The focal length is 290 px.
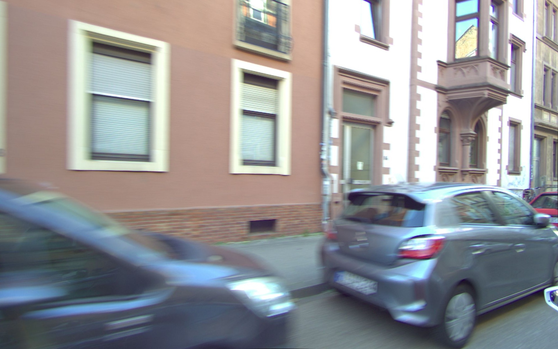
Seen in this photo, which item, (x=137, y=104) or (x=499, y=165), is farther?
(x=499, y=165)

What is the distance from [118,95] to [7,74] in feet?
4.62

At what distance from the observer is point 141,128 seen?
5.28 m

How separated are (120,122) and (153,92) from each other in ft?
2.53

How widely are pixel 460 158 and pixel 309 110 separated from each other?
6619 mm

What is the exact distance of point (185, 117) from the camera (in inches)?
213

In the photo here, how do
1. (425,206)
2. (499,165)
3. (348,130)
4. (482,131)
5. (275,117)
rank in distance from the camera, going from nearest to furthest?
(425,206) → (275,117) → (348,130) → (482,131) → (499,165)

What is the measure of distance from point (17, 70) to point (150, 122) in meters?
1.87

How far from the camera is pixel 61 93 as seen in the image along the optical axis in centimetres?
445

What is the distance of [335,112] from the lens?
7.32 metres

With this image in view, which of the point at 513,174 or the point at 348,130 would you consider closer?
the point at 348,130

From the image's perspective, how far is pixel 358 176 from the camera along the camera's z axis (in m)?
8.90

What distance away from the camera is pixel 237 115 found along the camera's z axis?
607cm

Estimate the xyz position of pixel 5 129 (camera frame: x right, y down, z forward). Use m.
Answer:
(-3.94, -0.65, 4.09)

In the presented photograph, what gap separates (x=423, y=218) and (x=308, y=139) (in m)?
4.44

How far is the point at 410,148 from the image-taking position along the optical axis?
8757mm

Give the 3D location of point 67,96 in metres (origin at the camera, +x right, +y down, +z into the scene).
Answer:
(-3.33, -1.20, 4.46)

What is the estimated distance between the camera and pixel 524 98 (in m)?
13.4

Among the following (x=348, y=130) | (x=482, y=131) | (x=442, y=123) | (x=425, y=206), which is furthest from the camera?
(x=482, y=131)

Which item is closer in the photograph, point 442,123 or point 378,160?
point 378,160

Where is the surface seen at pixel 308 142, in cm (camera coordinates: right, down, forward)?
(65, -80, 690)

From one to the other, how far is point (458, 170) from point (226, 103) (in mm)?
8684

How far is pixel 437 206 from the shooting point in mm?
2796
